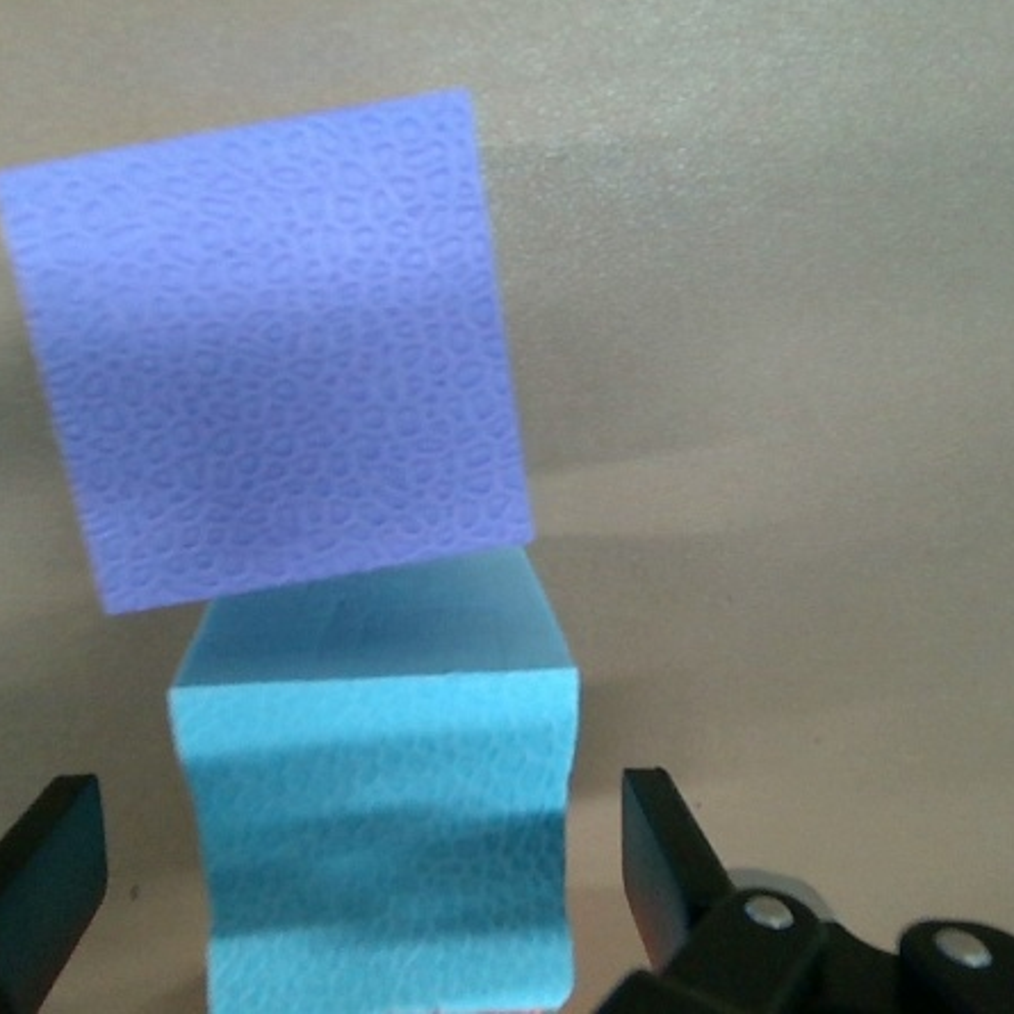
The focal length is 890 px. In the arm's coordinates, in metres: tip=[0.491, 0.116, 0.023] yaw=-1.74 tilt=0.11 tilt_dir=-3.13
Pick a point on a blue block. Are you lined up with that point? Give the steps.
Blue block: pixel (383, 832)
Where the gripper would land: (364, 791)
Gap right in the image ≈ 0.004 m
Gap up in the image ≈ 0.017 m (as if seen from straight overhead; perspective puts the point's pixel below the landing spot)
Image right, in the arm's axes = (cos(yaw), sin(yaw)) = (cos(-1.74), sin(-1.74)) = (-0.168, -0.986)
Image up, in the arm's axes = (-sin(yaw), cos(yaw)) = (0.986, -0.168)
Move = gap right × image right + gap up × image up = 0.004 × (-0.168, -0.986) + 0.017 × (0.986, -0.168) = (0.016, -0.007) m
New position = tip + move = (0.491, 0.116) + (0.016, -0.007) = (0.507, 0.109) m
Distance to move = √(0.016² + (-0.007)²) = 0.017 m
Lined up (within 0.02 m)? 0.017 < 0.02, so yes
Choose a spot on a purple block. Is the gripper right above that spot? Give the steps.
Purple block: pixel (276, 342)
Where the gripper would land: (364, 791)
Gap right in the image ≈ -0.008 m
Gap up in the image ≈ 0.086 m
Image right, in the arm's axes = (cos(yaw), sin(yaw)) = (cos(-1.74), sin(-1.74)) = (-0.168, -0.986)
Image up, in the arm's axes = (-sin(yaw), cos(yaw)) = (0.986, -0.168)
Move = gap right × image right + gap up × image up = -0.008 × (-0.168, -0.986) + 0.086 × (0.986, -0.168) = (0.086, -0.007) m
New position = tip + move = (0.491, 0.116) + (0.086, -0.007) = (0.577, 0.109) m
Distance to move = √(0.086² + (-0.007)²) = 0.086 m
Lined up (within 0.02 m)? 0.086 ≥ 0.02, so no
